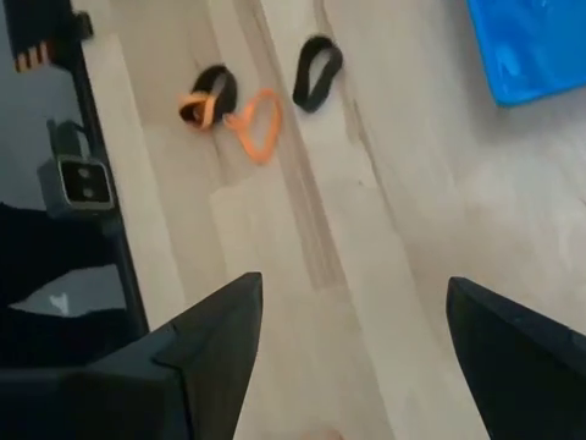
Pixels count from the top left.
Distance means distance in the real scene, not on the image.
Between the spot at 183,403 and the spot at 104,301, how far is it? Answer: roughly 35.7 centimeters
From this vantage point, how far off is the spot at 104,301? Answer: roughly 37.6 centimeters
What is the depth value of the spot at 54,231? Answer: roughly 39.8 centimeters
How far off is the spot at 144,149 from whoever took this picture? Answer: roughly 36.3 centimeters
Where along the depth axis is the spot at 103,263, counting from the camera? Answer: roughly 37.7 centimeters
I need the actual distance from the spot at 459,285 to the spot at 54,231, not the on-screen one. Answer: roughly 40.7 centimeters
At what distance from the camera does the spot at 114,147 appear? Answer: roughly 37.7 centimeters
Depth to the spot at 459,285, please. Answer: roughly 9.7 centimeters
